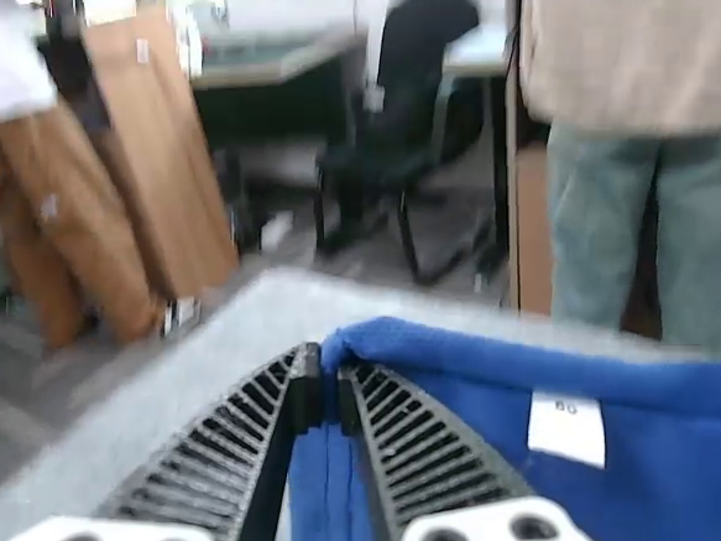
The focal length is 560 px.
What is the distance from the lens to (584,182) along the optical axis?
2.719ft

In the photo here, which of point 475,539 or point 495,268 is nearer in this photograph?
point 475,539

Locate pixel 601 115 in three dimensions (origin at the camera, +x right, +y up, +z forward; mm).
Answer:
(320, 205, 753)

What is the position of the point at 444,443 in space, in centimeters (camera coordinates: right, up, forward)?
(1.4, -2.9, 9.5)

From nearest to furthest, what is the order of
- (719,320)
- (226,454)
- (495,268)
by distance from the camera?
(226,454), (719,320), (495,268)

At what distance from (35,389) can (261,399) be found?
1928 millimetres

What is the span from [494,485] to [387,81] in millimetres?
1951

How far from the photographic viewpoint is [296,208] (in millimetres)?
2467

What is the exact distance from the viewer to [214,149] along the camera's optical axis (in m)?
2.15

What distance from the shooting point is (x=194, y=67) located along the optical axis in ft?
6.42

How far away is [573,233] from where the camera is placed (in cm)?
87.7

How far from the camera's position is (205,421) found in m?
0.10

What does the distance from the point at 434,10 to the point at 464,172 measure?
598mm

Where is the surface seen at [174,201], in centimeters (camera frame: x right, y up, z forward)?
(-57.2, 21.4, 172.9)

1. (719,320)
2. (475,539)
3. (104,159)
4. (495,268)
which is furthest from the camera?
(495,268)

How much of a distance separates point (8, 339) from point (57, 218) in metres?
0.79

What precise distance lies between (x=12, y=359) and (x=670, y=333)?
1948 mm

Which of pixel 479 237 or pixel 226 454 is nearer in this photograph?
pixel 226 454

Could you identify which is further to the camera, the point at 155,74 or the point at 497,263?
the point at 497,263

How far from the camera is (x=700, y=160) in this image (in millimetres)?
750

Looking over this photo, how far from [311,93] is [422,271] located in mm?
734

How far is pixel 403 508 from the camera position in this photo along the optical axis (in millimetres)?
82

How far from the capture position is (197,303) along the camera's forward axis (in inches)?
73.37
